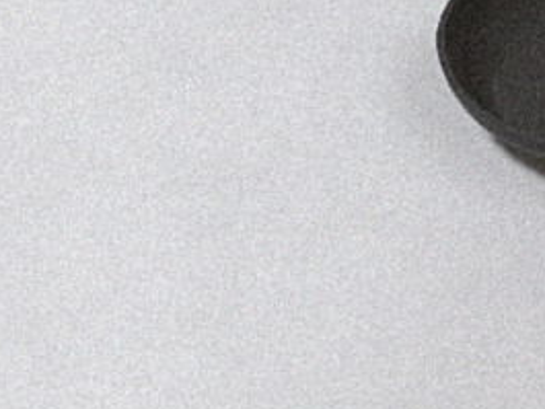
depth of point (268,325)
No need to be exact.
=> about 45 centimetres
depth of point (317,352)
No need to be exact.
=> about 44 centimetres
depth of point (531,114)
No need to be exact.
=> about 49 centimetres
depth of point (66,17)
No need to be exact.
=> about 55 centimetres
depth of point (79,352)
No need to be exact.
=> about 45 centimetres
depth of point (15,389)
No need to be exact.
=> about 44 centimetres
